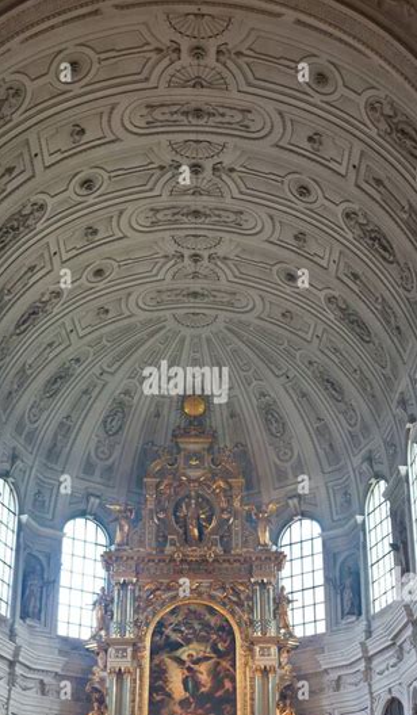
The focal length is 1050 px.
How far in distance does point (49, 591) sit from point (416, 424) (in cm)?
1293

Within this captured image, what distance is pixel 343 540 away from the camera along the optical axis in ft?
109

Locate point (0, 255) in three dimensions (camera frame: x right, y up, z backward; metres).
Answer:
(-5.31, 2.61, -26.98)

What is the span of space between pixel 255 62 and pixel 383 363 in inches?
366

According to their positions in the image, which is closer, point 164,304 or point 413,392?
point 413,392

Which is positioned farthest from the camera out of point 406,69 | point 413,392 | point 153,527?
point 153,527

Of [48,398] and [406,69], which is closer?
[406,69]

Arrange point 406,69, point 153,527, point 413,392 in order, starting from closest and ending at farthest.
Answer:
point 406,69 → point 413,392 → point 153,527

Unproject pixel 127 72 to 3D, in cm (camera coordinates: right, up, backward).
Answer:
(-188, 660, -2482)

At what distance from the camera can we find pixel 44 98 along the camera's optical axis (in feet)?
80.1

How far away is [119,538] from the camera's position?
32300 mm

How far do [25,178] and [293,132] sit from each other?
662 cm

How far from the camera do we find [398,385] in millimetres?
28923

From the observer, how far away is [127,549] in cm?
3182

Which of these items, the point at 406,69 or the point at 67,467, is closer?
the point at 406,69

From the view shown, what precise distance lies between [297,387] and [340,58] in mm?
13275

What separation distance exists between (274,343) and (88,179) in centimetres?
956

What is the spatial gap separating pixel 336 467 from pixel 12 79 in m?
16.6

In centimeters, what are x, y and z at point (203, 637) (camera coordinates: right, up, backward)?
(-14, -825, -3064)

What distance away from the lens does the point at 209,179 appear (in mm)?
28364

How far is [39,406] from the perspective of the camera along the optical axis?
32982 mm

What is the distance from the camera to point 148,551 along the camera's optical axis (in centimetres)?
3183

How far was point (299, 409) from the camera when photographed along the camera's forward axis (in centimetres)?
3456
